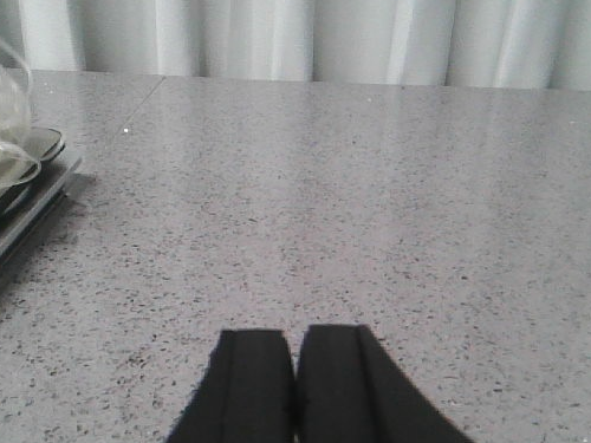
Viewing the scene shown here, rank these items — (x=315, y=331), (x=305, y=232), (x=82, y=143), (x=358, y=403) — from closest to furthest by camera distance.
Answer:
(x=358, y=403), (x=315, y=331), (x=305, y=232), (x=82, y=143)

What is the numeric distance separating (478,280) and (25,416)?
21.9cm

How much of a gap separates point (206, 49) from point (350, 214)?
0.404 m

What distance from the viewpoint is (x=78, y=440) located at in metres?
0.202

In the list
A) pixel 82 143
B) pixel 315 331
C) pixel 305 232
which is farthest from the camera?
pixel 82 143

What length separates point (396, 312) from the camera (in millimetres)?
278

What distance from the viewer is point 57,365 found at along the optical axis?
0.234 metres

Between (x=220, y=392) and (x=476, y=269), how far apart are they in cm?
25.4

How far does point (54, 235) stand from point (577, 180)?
365 millimetres

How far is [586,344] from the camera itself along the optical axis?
26.4 cm

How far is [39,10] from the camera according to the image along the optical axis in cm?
64.9

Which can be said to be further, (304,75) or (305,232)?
(304,75)

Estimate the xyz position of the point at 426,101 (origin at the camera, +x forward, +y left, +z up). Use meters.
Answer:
(0.622, -0.139, 0.128)

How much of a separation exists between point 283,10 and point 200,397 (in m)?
0.626

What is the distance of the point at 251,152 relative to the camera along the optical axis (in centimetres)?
46.1

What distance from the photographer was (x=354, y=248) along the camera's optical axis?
331mm

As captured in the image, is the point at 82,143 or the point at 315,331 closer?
the point at 315,331

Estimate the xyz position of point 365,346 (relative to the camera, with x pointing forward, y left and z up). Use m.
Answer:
(0.101, -0.012, -0.022)

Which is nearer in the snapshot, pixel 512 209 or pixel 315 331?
pixel 315 331

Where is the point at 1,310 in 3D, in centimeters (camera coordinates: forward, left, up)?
(26.4, 13.4, -4.0)

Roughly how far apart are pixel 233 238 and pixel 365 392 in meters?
0.251

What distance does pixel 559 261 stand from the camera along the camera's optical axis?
0.329m

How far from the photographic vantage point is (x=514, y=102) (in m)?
0.631
